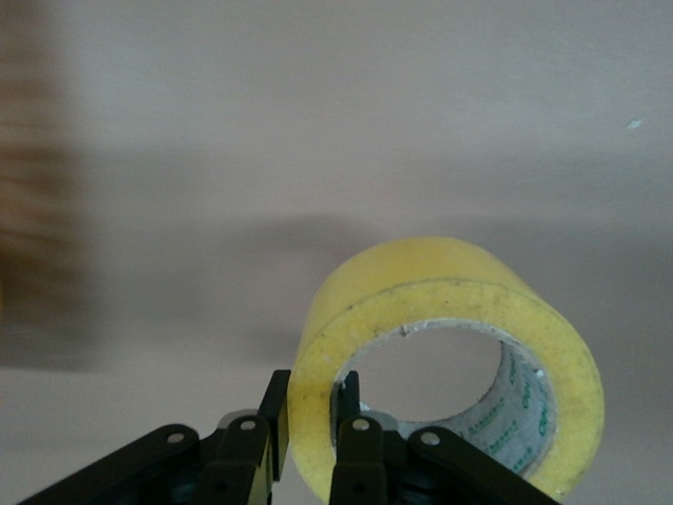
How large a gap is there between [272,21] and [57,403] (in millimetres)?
334

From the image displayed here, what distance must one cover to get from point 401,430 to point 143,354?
0.719 ft

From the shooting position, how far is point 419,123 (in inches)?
10.64

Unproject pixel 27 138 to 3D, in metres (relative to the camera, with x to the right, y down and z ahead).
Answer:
(-0.205, -0.078, 0.266)

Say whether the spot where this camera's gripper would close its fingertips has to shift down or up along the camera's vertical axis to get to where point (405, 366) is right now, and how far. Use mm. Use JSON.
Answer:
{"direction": "down", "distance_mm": 25}

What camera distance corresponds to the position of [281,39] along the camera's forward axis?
25.4 centimetres

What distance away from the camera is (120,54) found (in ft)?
0.834

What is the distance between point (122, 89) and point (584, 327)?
1.226 feet

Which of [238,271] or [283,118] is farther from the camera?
[238,271]

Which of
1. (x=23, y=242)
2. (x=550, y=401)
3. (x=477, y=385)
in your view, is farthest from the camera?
(x=477, y=385)

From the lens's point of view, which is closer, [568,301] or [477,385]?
[568,301]

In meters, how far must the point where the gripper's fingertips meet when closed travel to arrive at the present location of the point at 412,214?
0.167

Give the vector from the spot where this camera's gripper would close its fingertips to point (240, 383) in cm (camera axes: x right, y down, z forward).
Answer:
(-7.0, 4.0, 16.4)

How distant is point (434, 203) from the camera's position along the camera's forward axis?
11.29 inches

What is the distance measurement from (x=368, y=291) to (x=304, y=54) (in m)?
0.190

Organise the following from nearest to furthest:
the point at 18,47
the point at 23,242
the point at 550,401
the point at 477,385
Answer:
the point at 550,401, the point at 18,47, the point at 23,242, the point at 477,385

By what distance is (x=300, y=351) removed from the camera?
14.3 cm

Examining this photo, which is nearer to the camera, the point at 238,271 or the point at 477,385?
the point at 238,271

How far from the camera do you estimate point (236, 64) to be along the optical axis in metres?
0.258

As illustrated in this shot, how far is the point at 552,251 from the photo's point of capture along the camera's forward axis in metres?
0.298

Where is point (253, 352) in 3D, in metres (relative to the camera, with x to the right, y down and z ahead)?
(-0.068, 0.075, 0.320)

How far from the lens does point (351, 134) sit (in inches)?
10.70

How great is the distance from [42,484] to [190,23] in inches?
15.63

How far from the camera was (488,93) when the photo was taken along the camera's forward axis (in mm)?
265

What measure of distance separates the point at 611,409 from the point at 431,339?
17.2 cm

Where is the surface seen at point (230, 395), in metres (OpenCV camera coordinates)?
(-0.089, 0.113, 0.332)

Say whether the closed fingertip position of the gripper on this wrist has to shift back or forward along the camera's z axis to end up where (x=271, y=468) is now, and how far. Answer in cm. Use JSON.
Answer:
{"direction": "back", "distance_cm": 4.3}
